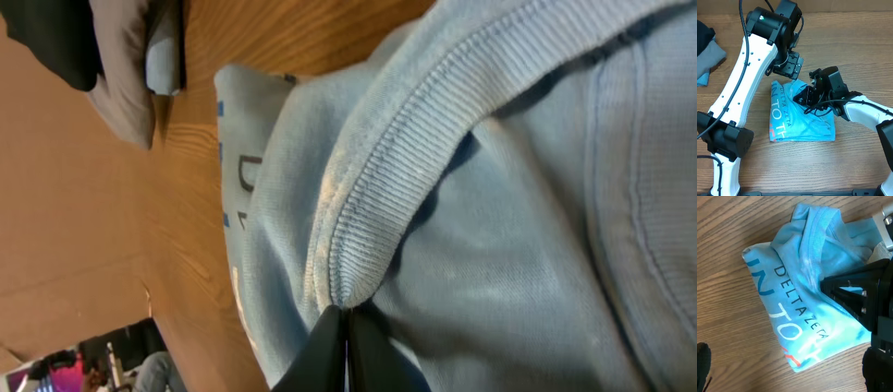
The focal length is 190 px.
How far is it from the fingertips to the sky-blue T-shirt near (793, 267)? Use millimeters. Just the number. 156
What is the current distance between the fingertips and the ribbed collar near (820, 234)? Use millimeters. Just the number. 181
